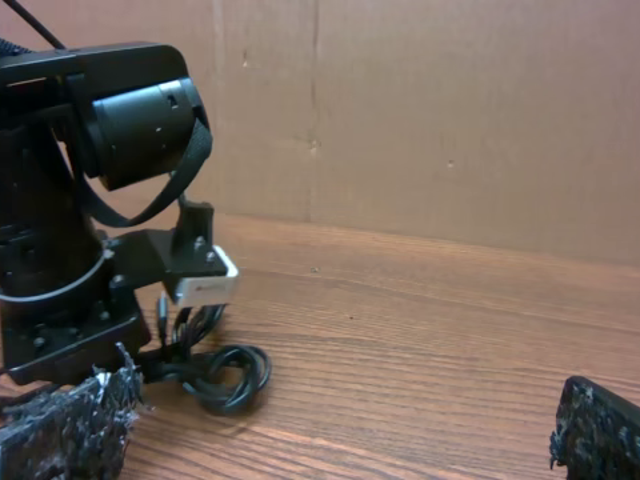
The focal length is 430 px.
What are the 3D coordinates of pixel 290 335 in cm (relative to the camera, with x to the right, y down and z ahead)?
(-2.8, 9.1, 41.5)

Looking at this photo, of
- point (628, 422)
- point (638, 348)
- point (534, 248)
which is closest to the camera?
point (628, 422)

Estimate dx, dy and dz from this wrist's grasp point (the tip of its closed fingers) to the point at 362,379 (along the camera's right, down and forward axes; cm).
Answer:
(2.9, 8.2, 26.7)

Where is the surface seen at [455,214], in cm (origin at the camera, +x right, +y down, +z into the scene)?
(19.2, -3.7, 59.9)

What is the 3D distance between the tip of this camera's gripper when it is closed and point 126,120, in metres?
0.182

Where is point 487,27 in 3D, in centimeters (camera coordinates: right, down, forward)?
(20.3, -25.7, 50.6)

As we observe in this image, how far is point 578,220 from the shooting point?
559 mm

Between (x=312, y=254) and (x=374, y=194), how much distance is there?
132 millimetres

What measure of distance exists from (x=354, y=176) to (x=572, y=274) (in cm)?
31.8

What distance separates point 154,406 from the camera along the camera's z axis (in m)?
0.334

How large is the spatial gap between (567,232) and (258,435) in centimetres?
48.5

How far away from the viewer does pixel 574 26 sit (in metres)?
0.481

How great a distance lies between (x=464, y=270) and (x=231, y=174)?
368 mm

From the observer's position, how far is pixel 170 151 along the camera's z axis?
0.232 meters

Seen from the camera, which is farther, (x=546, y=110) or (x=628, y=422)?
(x=546, y=110)

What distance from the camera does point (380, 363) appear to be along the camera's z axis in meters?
0.379

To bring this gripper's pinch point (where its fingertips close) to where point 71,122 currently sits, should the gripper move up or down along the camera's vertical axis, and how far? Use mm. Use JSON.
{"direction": "up", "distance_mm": 90}

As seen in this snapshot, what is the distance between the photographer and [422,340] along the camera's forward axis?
0.409 metres

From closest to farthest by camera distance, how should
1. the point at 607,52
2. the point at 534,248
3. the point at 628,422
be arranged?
the point at 628,422 < the point at 607,52 < the point at 534,248

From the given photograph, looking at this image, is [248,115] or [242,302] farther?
[248,115]

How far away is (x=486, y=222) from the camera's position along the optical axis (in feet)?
1.941

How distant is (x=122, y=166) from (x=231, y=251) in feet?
1.154

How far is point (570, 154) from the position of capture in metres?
0.532

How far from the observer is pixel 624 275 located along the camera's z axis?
0.533 m

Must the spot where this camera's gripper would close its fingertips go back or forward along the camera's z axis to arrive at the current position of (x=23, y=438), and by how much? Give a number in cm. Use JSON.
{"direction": "back", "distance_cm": 2.8}

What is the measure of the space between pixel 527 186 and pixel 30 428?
59.6 centimetres

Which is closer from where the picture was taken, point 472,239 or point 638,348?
point 638,348
